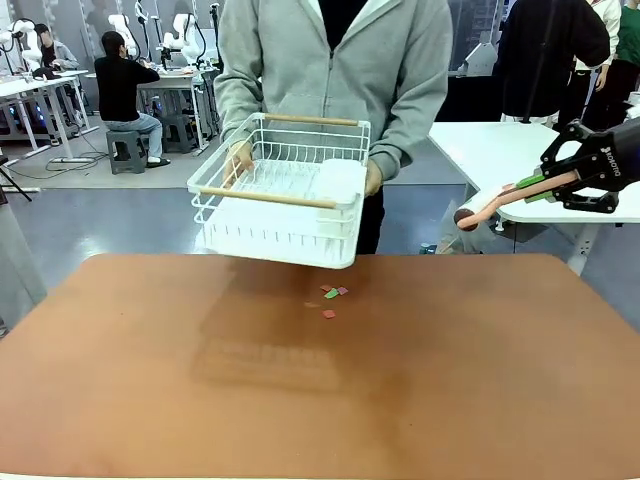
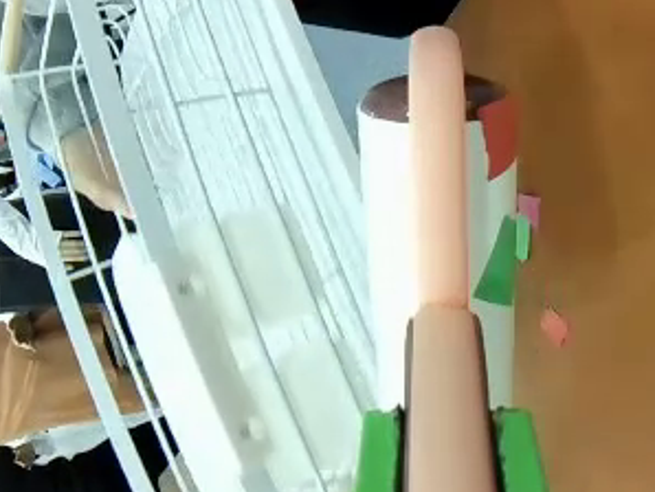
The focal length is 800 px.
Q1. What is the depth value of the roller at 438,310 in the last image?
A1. 19.1 centimetres

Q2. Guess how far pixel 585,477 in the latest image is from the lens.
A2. 57.1 centimetres

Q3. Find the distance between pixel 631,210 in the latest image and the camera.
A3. 48.6 centimetres

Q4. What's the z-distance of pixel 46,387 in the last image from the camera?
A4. 221.7 centimetres

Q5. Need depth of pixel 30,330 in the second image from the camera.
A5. 223.8 centimetres

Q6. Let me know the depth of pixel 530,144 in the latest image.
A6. 56.8 centimetres

